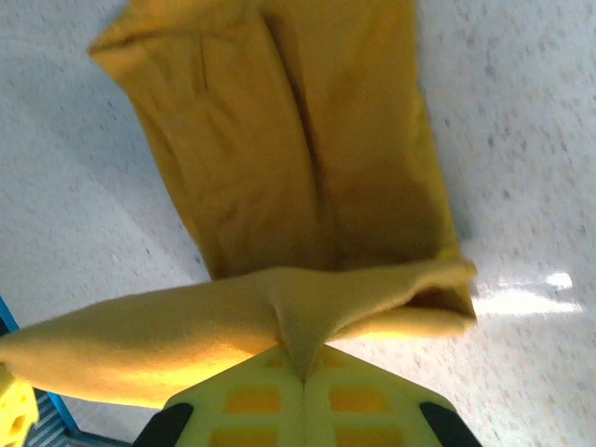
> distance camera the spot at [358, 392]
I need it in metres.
The camera is 0.071 metres from the spot at [358, 392].
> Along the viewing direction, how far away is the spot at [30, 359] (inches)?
The spot at [30, 359] sits about 6.5 inches away.
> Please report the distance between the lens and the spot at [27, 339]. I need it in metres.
Somewhere near 0.164 metres.
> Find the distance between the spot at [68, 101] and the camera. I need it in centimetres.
It's roughly 33.3 centimetres from the lens.
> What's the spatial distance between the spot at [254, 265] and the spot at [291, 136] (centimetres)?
Around 11.0 centimetres.
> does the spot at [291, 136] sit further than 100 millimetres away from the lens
yes
